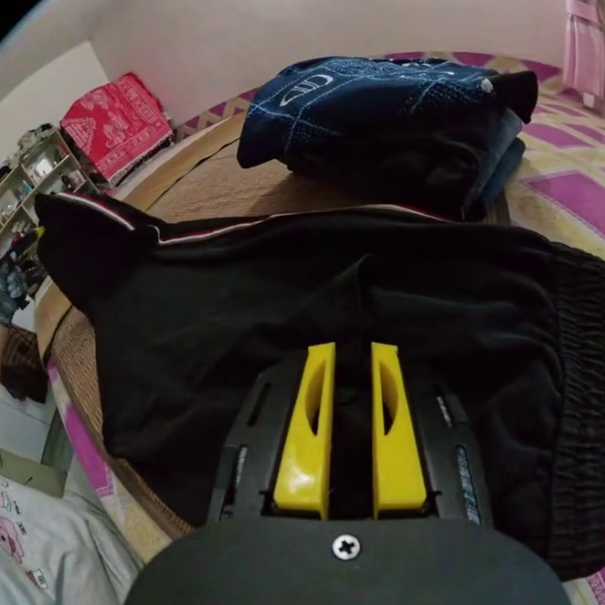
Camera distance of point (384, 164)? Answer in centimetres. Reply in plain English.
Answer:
In this image, the depth of point (384, 164) is roughly 25 cm.
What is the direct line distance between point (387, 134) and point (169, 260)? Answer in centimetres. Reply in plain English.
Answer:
In the real scene, point (387, 134) and point (169, 260) are separated by 36 cm, point to point.
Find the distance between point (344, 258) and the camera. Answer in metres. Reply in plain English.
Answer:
The z-distance from the camera to point (344, 258) is 0.25 m.
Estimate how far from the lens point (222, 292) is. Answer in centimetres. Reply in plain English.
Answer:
The z-distance from the camera to point (222, 292) is 30 cm.
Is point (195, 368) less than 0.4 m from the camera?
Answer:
yes
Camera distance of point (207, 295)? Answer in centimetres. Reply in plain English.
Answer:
Point (207, 295) has a depth from the camera of 31 cm.
